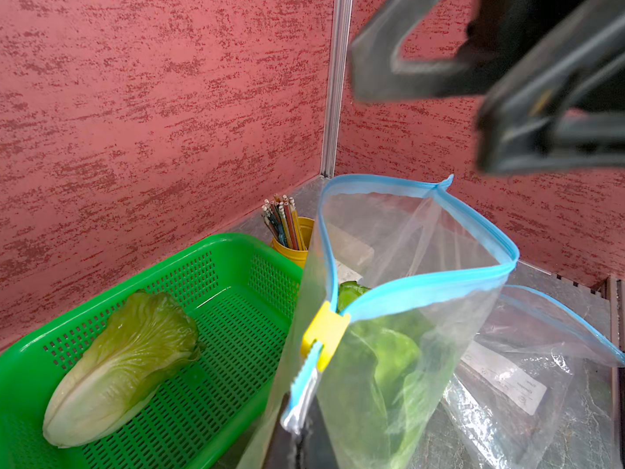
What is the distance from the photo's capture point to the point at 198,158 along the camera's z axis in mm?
585

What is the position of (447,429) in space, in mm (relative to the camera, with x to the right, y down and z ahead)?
(178, 242, 397)

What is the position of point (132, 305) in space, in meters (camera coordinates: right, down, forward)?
(-0.238, 0.087, 0.377)

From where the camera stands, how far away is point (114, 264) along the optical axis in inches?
20.96

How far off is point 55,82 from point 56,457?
1.390 feet

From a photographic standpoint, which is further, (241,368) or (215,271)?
(215,271)

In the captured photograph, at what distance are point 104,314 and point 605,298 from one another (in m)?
0.903

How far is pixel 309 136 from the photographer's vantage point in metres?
0.855

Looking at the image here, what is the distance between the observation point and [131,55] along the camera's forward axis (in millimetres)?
428

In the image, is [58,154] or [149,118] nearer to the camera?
[58,154]

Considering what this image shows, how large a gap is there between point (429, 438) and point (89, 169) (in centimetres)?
60.3

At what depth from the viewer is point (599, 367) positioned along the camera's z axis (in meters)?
0.483

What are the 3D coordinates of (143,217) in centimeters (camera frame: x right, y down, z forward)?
(-32.0, -2.9, 54.2)

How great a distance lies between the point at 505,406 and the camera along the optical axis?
16.38 inches

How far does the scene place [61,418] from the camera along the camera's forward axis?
30.1 cm

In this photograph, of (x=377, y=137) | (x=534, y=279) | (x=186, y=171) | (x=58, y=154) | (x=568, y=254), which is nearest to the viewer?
(x=58, y=154)

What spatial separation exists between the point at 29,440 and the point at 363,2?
0.945 m

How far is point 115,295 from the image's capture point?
397 millimetres

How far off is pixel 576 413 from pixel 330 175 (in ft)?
2.495

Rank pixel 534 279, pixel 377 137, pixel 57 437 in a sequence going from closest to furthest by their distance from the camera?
pixel 57 437
pixel 534 279
pixel 377 137

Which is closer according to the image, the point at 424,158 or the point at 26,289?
the point at 26,289

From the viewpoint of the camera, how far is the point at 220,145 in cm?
61.8

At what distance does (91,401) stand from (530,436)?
53.6cm
